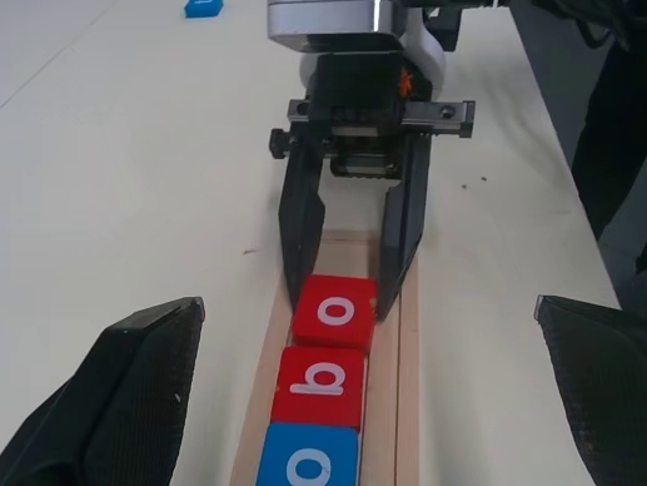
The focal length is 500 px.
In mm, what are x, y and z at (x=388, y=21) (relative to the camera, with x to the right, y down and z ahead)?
(19, -64, 145)

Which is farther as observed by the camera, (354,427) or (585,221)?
(585,221)

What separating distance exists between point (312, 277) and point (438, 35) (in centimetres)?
11.6

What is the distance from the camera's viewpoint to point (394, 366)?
187mm

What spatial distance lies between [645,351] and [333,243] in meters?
0.17

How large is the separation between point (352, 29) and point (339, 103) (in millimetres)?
43

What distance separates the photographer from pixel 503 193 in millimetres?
263

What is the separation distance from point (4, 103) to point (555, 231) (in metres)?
0.40

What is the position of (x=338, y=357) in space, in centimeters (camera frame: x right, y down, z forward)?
(0.6, 4.2, 17.8)

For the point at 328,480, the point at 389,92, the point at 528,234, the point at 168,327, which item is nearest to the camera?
the point at 168,327

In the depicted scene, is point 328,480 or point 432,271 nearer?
point 328,480

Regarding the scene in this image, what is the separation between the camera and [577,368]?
8.6 centimetres

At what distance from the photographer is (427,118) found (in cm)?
19.5

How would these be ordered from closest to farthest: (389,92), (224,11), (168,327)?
(168,327) < (389,92) < (224,11)

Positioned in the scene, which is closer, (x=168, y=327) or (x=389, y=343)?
(x=168, y=327)

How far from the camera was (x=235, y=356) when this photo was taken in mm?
203

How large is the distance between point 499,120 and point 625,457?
0.27 metres

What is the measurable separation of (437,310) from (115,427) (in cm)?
16.3

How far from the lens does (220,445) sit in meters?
0.18

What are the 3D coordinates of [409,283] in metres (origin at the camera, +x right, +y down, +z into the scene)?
(0.038, 0.018, 0.215)

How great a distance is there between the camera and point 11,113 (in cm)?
37.3

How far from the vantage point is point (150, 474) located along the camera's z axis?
73mm

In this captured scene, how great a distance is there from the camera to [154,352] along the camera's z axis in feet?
0.25
